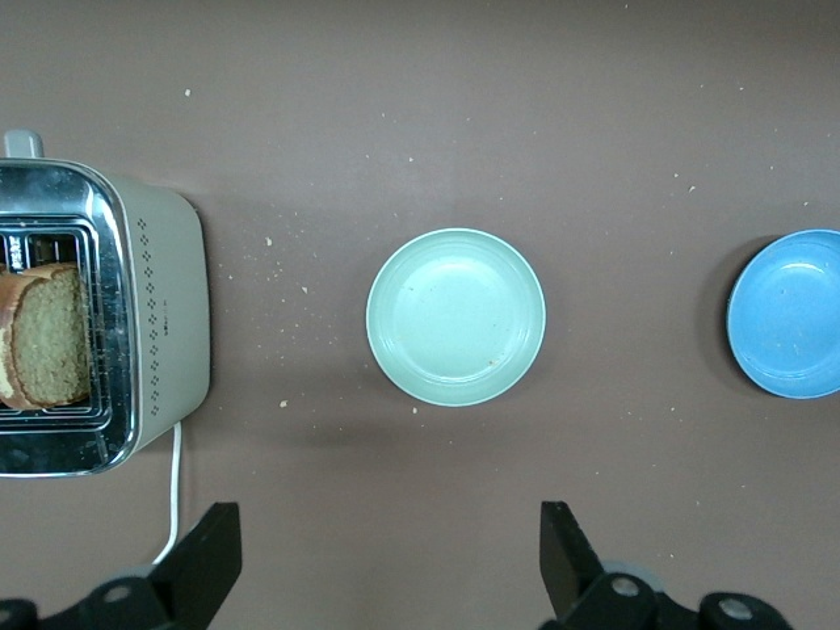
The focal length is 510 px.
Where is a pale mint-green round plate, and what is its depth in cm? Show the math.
Location: (456, 305)
Edge pixels: (366, 317), (545, 317)
Apparent span = 545 − 366 = 179 px
Real span ≈ 19.9 cm
Distance from the camera = focal length × real span / apparent span = 510 × 19.9 / 179 = 56.7 cm
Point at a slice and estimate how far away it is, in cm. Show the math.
Location: (45, 357)
Edge pixels: (45, 265), (45, 407)
Apparent span = 407 − 265 = 142 px
Real span ≈ 10.5 cm
Distance from the camera = focal length × real span / apparent span = 510 × 10.5 / 142 = 37.7 cm
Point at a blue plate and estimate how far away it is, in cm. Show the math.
Location: (782, 320)
Edge pixels: (783, 238), (783, 395)
Apparent span = 395 − 238 = 157 px
Real span ≈ 18.4 cm
Distance from the camera = focal length × real span / apparent span = 510 × 18.4 / 157 = 59.8 cm
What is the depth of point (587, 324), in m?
0.594
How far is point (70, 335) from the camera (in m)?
0.392
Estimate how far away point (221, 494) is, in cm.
59.6
